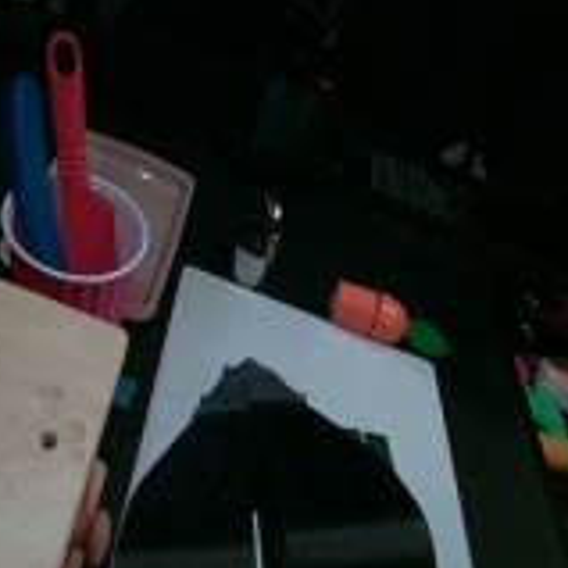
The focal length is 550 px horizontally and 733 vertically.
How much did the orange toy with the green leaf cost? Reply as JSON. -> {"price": null, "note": "can't tell from the photo"}
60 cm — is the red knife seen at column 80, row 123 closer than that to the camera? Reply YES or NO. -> YES
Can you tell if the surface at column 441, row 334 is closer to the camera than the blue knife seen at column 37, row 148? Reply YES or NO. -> NO
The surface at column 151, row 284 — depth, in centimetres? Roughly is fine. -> 63 cm
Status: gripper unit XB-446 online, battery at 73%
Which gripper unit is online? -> Unit XB-446
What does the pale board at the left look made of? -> Wood, by the look of it
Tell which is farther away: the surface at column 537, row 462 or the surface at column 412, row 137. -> the surface at column 412, row 137
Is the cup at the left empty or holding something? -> The cup is holding a couple of long-handled utensils.
